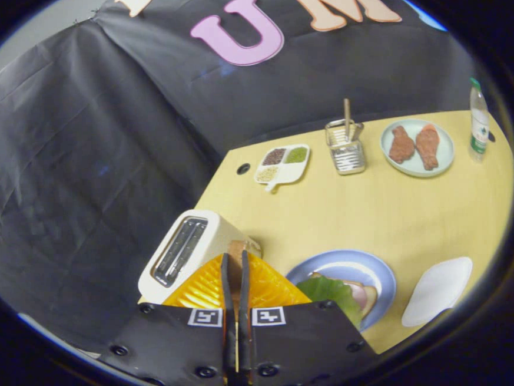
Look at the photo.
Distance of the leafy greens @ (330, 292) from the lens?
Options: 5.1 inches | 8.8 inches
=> 8.8 inches
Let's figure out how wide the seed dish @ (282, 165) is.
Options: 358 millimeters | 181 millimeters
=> 181 millimeters
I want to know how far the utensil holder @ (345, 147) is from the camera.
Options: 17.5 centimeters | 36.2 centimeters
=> 36.2 centimeters
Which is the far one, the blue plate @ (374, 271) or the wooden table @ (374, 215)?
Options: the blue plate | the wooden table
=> the wooden table
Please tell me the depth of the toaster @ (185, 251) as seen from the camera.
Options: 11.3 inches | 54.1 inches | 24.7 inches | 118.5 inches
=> 11.3 inches
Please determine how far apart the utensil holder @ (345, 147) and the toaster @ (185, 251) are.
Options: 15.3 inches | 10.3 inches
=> 15.3 inches
